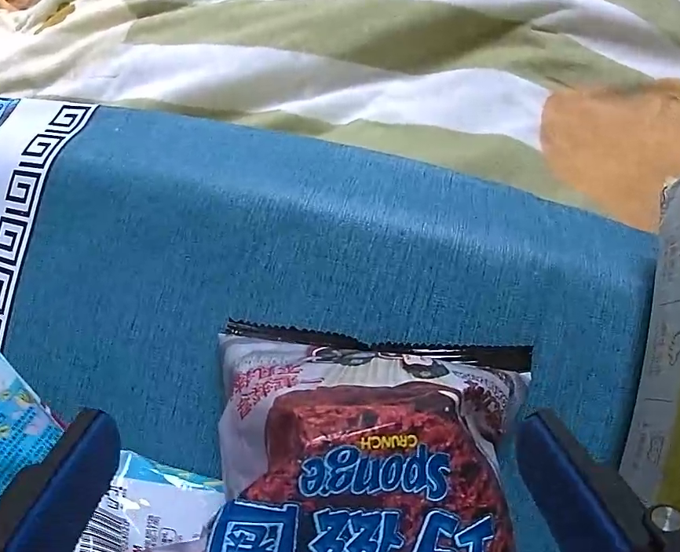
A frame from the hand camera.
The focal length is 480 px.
What depth does the camera see point [348, 243] at in cm? Answer in a sentence.

That's 18.1 centimeters.

What's the depth to point [406, 152] in cm? Answer in a sentence.

It's roughly 35.8 centimeters from the lens.

What's the depth of point [607, 289] in this frame in cm? Answer in a sentence.

It's about 16.9 centimeters away.

